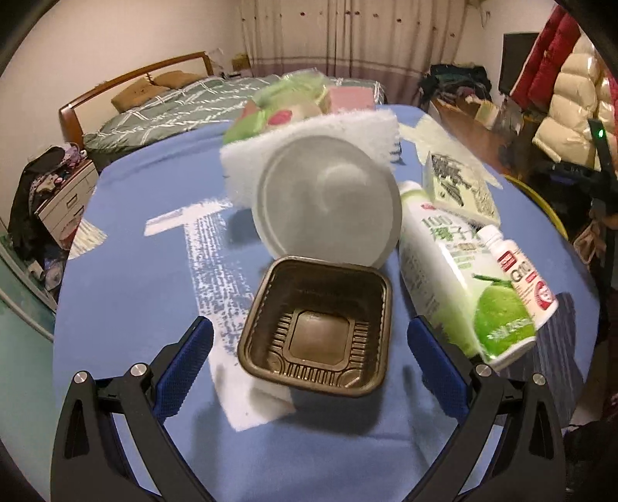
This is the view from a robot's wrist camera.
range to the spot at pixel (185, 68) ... 176.1cm
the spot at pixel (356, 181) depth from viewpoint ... 13.6cm
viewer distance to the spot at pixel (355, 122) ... 17.0cm
